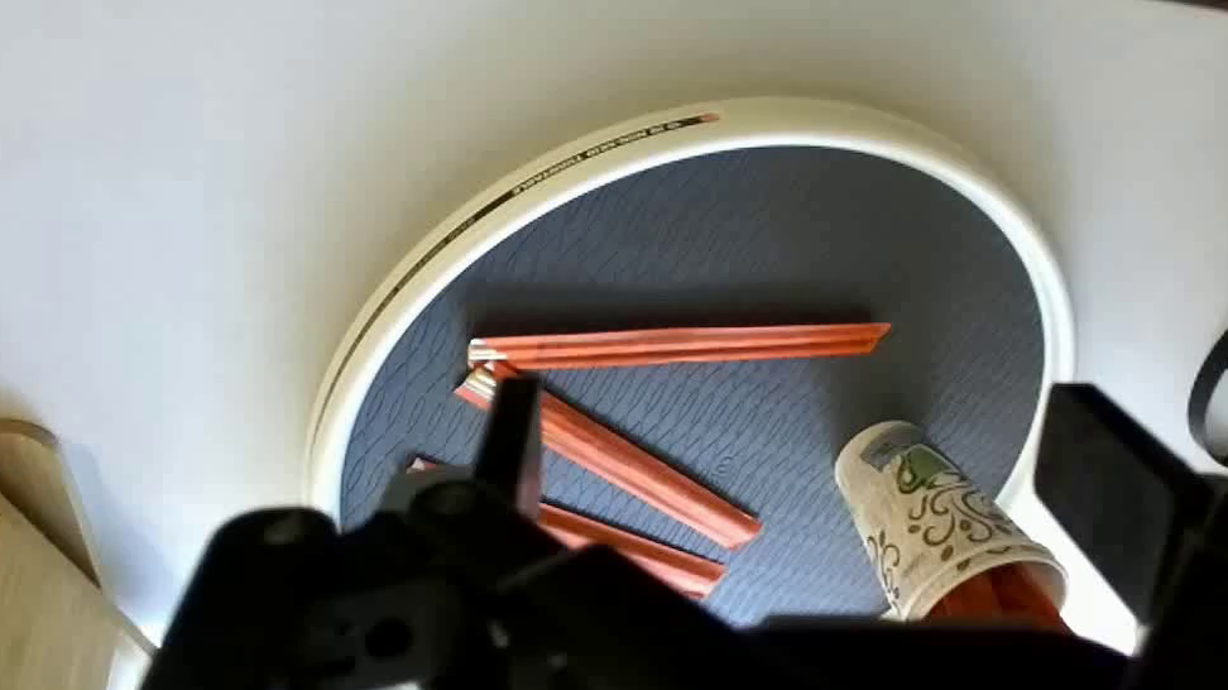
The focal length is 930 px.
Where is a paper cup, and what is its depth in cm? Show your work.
Location: (936, 531)
Edges: (887, 594), (982, 495)
Size in pixels = sqrt((982 - 887)^2 + (594 - 495)^2) = 137 px
Physical size: about 7.3 cm
Distance from the camera = focal length * physical size / size in pixels = 930 * 7.3 / 137 = 49.6 cm
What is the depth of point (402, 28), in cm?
37.7
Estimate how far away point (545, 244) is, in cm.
42.6
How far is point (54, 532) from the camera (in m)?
0.463
